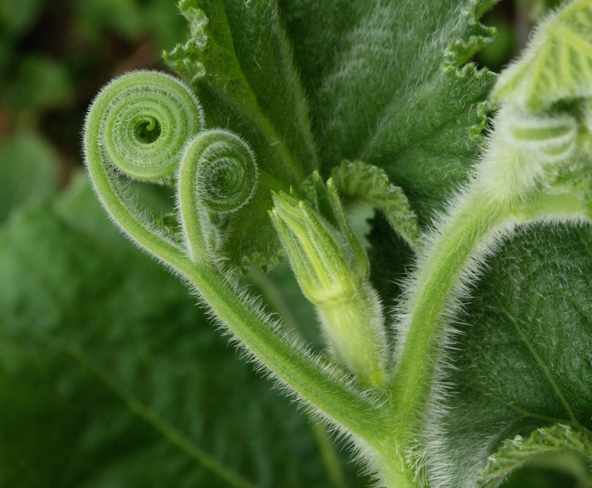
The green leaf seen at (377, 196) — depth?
The camera is 13.9 cm from the green leaf seen at (377, 196).
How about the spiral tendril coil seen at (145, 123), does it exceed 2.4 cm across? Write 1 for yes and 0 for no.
0
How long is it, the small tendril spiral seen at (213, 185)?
My estimate is 1.6 cm.
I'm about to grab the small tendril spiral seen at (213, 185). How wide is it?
Approximately 0.9 cm.
